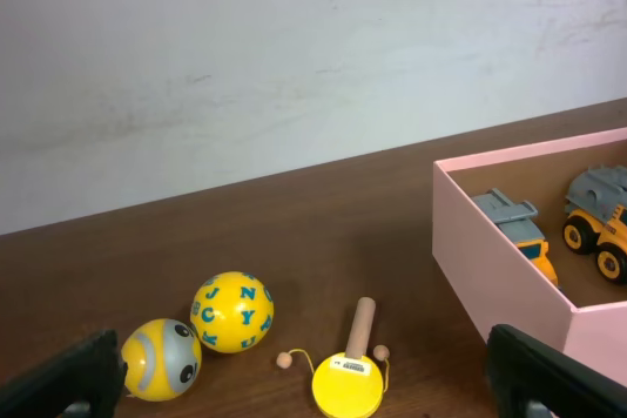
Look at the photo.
When the face ball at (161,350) and the truck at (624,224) are slid together sideways, which edge of the truck makes contact, right or left? left
Starting at the middle of the photo, does the path to the face ball head towards or away from the right border? away from
If the truck were slid straight up to the top edge of the photo, would it still be in the right half? yes
Taking the top-left corner as the origin, which would have the minimum y pixel coordinate, the truck or the face ball? the truck
If fog creeps into the image from the bottom edge, which of the truck or the face ball is swallowed first? the face ball
